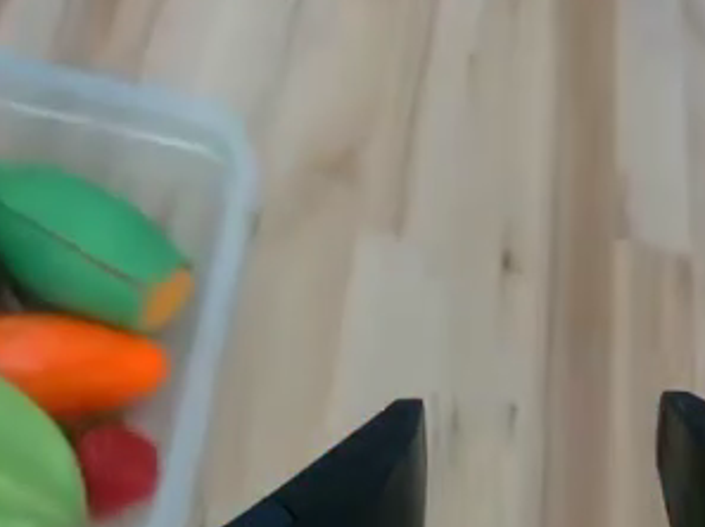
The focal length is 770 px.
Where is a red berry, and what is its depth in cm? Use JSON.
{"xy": [115, 452], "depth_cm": 25.6}
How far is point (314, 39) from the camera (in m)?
0.396
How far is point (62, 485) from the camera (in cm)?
23.4
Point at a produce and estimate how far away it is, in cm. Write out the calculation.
Location: (89, 255)
Edges: (47, 303), (103, 190)
Apparent span = √((103 - 47)² + (303 - 190)²) = 126 px
Real span ≈ 4.5 cm
Depth = focal length · real span / apparent span = 770 · 4.5 / 126 = 27.5 cm
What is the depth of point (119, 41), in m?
0.360
